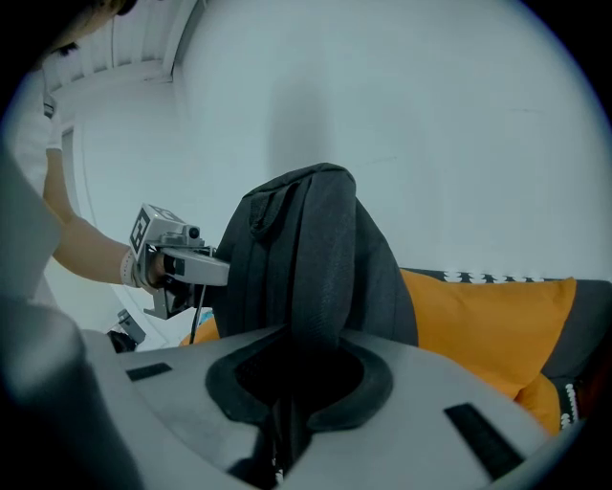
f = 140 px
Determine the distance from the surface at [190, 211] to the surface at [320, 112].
roughly 1.315 metres
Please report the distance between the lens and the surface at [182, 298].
roughly 0.168 metres
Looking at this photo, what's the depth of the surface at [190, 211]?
roughly 1.082 metres
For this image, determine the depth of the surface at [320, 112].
roughly 0.353 metres
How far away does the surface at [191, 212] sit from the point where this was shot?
roughly 1.086 metres
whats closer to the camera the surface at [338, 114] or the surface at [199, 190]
the surface at [338, 114]
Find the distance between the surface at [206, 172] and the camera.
roughly 0.845 metres
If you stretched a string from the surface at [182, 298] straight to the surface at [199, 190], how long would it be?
roughly 1.165 metres
